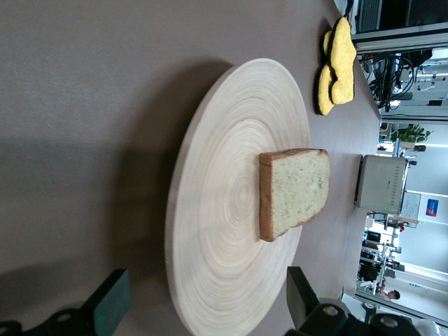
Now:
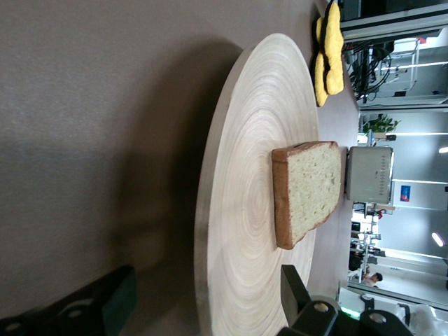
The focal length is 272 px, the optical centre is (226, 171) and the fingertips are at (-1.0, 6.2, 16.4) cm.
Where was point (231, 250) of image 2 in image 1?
[209, 233]
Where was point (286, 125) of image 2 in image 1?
[276, 133]
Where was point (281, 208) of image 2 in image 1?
[264, 205]
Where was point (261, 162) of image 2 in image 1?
[247, 163]
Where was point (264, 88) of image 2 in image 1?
[250, 101]
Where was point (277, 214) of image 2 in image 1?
[261, 210]
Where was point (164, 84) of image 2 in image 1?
[159, 97]
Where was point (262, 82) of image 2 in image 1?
[247, 96]
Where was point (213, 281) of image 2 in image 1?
[184, 252]
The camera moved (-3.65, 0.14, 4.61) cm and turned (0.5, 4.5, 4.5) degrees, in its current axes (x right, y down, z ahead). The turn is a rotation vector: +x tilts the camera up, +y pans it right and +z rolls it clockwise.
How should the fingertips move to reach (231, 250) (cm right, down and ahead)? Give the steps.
Same point in image 1: (209, 233)
Lens distortion: small
Corrected for the turn = (209, 233) rotated by (-0.5, -4.5, -4.5) degrees = (192, 238)
Shift in x = 192 - 231 = -39 px
Pixels from centre = 192 - 226 = -34 px
Depth = (focal length · move right - pixels from centre · move ahead) / shift = (272 · (-3.65) - (-34) · 4.61) / (-39) = (-992.8 - (-156.74)) / (-39) = -836.06 / (-39) = 21.4 cm
Right of the camera = (x - centre x) · depth / focal length = (231 - 226) · 21.4 / 272 = 0.4 cm
Down from the camera = (y - centre y) · depth / focal length = (250 - 171) · 21.4 / 272 = 6.2 cm
From the fingertips = (right, down, depth) - fingertips = (0.4, 6.2, 21.4) - (-1.0, 6.2, 16.4) = (1.4, 0.0, 5.0) cm
Between the fingers? no
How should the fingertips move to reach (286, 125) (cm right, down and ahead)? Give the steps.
Same point in image 1: (276, 133)
Lens distortion: small
Corrected for the turn = (276, 133) rotated by (-0.5, -4.5, -4.5) degrees = (251, 133)
Shift in x = 251 - 286 = -35 px
Pixels from centre = 251 - 226 = 25 px
Depth = (focal length · move right - pixels from centre · move ahead) / shift = (272 · (-3.65) - 25 · 4.61) / (-35) = (-992.8 - 115.25) / (-35) = -1108.05 / (-35) = 31.7 cm
Right of the camera = (x - centre x) · depth / focal length = (286 - 226) · 31.7 / 272 = 7.0 cm
Down from the camera = (y - centre y) · depth / focal length = (125 - 171) · 31.7 / 272 = -5.4 cm
From the fingertips = (right, down, depth) - fingertips = (7.0, -5.4, 31.7) - (-1.0, 6.2, 16.4) = (8.0, -11.6, 15.3) cm
Between the fingers? no
